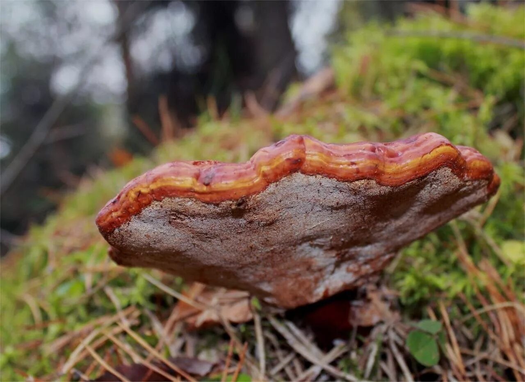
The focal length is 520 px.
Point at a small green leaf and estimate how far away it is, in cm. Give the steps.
Location: (423, 348)
Endpoints: (410, 331), (436, 364)
Size in the image = sqrt((436 - 410)^2 + (364 - 331)^2) = 42 px
Actual size: about 1.2 cm
Depth = focal length * actual size / size in the image = 520 * 1.2 / 42 = 14.9 cm
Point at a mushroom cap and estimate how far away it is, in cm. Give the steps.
Location: (295, 211)
Endpoints: (106, 237), (496, 183)
Size in the image = sqrt((496 - 106)^2 + (237 - 183)^2) = 394 px
Actual size: about 9.3 cm
Depth = focal length * actual size / size in the image = 520 * 9.3 / 394 = 12.3 cm
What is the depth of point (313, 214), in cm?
12.4
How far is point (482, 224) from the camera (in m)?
0.20
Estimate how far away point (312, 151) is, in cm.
11.1
